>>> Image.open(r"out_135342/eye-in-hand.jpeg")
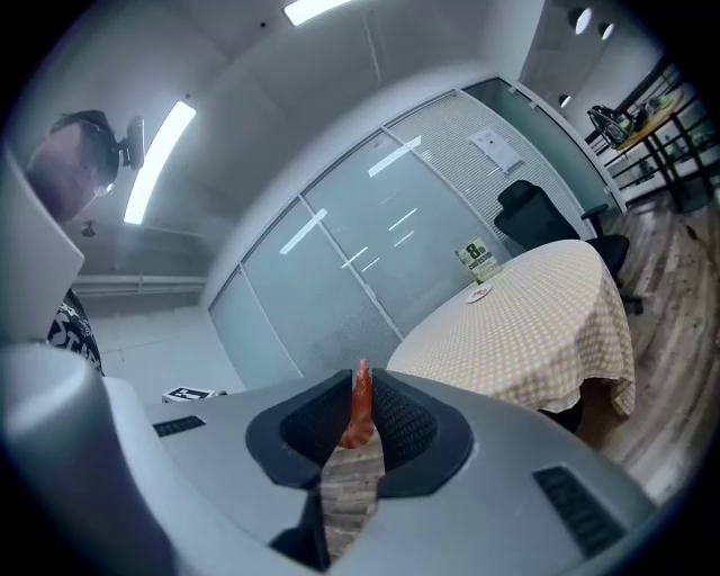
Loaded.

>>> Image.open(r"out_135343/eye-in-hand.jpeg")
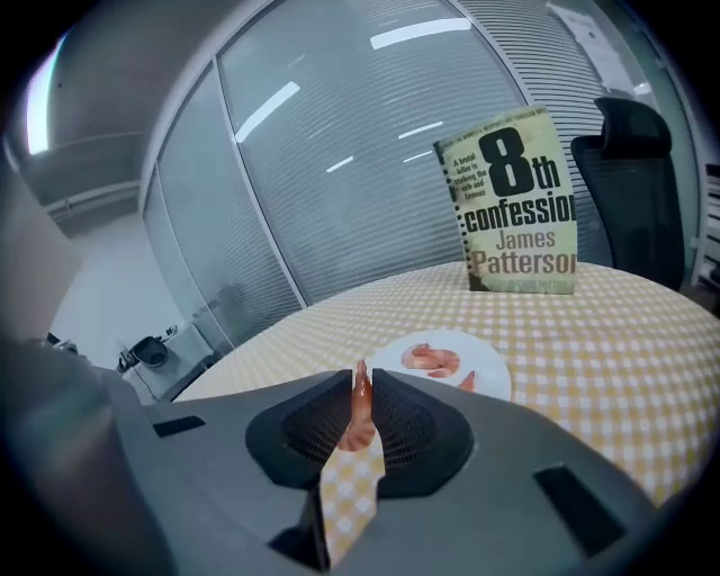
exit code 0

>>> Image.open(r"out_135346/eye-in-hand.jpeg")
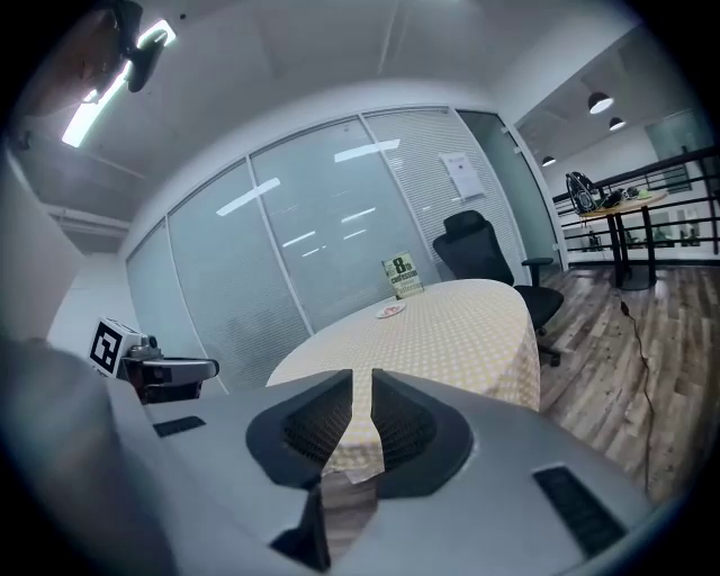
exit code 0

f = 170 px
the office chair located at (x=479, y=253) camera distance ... 1.09m
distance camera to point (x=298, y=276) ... 1.25m
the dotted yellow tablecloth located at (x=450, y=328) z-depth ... 0.43m
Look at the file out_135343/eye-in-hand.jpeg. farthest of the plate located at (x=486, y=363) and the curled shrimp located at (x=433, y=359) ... The curled shrimp
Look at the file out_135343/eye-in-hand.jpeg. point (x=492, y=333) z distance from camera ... 0.17m
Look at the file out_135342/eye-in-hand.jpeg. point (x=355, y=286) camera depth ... 1.44m
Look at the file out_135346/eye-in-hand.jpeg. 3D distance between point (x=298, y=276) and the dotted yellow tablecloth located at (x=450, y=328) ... 1.11m
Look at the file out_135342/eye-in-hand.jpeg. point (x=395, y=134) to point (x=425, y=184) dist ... 0.66m
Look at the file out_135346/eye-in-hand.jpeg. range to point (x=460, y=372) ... 0.26m
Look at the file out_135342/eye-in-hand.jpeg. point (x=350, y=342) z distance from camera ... 1.46m
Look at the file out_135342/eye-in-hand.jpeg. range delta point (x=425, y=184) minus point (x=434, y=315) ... 0.21m
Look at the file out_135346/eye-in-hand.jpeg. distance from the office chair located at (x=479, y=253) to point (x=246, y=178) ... 1.98m
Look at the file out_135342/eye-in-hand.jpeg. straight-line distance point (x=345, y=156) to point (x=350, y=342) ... 1.80m
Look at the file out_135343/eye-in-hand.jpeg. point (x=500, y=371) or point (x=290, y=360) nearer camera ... Point (x=500, y=371)
